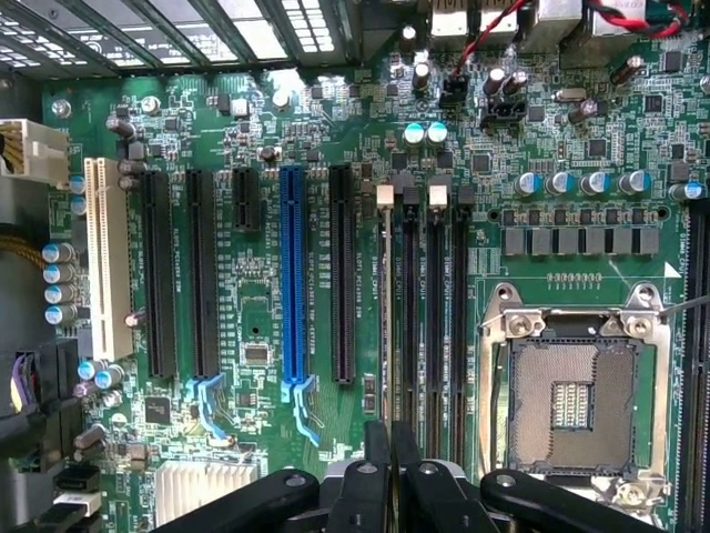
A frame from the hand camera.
**Question:** Quick one: depth of the CPU socket seen at [572, 404]?
1) 1.7 inches
2) 3.5 inches
3) 14.7 inches
4) 7.2 inches
**Answer:** 4) 7.2 inches

**Question:** Is the CPU socket seen at [572, 404]'s width bigger than 1 inch?
1) Yes
2) No
**Answer:** 1) Yes

